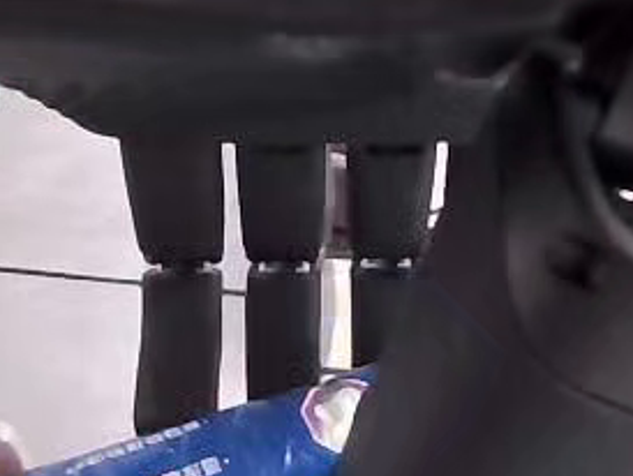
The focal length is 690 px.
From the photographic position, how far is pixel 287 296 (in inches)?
5.93

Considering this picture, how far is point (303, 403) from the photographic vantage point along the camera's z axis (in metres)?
0.097

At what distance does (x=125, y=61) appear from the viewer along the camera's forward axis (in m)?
0.065

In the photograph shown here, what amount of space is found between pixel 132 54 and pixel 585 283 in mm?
42

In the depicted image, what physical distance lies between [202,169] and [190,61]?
7.7 cm

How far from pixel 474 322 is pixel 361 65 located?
0.024 meters

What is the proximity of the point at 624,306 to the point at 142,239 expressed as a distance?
0.117 meters

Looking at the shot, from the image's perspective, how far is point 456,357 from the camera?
5.6 centimetres

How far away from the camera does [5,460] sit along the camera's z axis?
3.37 inches

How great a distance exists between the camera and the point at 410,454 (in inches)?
2.37

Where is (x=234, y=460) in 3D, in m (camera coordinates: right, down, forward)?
(-0.010, 0.028, 0.087)

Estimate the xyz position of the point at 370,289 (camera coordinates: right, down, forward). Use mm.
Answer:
(12, 11, 151)

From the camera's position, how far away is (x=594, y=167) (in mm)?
52

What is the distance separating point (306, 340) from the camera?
0.147 m

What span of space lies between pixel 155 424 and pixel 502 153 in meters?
0.105

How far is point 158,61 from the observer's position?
0.209ft

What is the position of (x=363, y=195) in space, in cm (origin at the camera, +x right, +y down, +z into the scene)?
(1.0, -0.9, 15.1)
